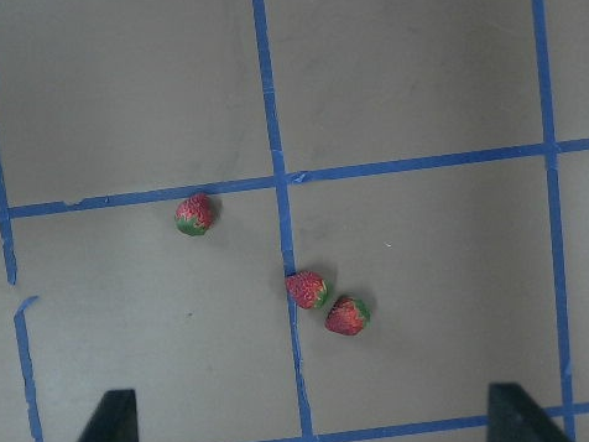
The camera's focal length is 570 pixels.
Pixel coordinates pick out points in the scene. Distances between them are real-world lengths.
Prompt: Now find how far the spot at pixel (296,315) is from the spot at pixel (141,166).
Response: ~188 mm.

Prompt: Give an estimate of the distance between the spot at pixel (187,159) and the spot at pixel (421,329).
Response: ~255 mm.

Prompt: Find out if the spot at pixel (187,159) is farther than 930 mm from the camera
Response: No.

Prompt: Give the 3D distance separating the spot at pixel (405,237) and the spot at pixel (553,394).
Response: ~196 mm.

